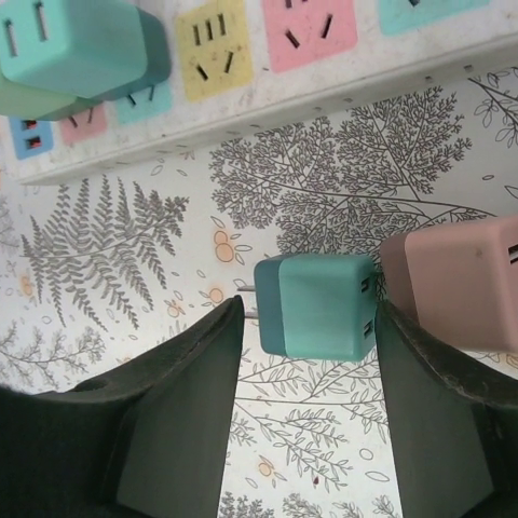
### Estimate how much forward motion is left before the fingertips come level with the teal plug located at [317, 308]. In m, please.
In the gripper's forward direction, the gap from the tips to the teal plug located at [317, 308] measures 0.010m.

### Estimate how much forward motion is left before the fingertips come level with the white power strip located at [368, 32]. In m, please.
In the gripper's forward direction, the gap from the tips to the white power strip located at [368, 32] measures 0.061m.

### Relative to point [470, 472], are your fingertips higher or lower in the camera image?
In the camera image, the fingertips appear higher than point [470, 472].

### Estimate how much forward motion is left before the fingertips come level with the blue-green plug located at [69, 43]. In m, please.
In the gripper's forward direction, the gap from the tips to the blue-green plug located at [69, 43] measures 0.059m.

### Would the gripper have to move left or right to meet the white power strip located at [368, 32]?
From the hand's current position, the white power strip located at [368, 32] is to the right.

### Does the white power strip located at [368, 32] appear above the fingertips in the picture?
Yes.

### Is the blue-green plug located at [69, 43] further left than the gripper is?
yes

